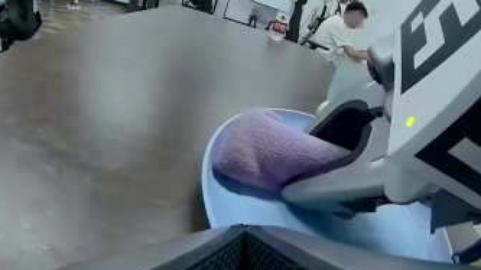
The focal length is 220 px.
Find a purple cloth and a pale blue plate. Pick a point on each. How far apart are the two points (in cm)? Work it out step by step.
Purple cloth: at (263, 153), depth ≈ 16.0 cm
Pale blue plate: at (395, 231), depth ≈ 17.9 cm
Difference across the image ≈ 16.2 cm
Depth difference = 17.9 − 16.0 = 1.9 cm
Distance = √(difference across the image² + depth difference²) = √(16.2² + 1.9²) = 16.3 cm
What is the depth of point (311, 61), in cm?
80.2
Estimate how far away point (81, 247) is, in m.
0.106
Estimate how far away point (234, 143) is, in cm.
16.2
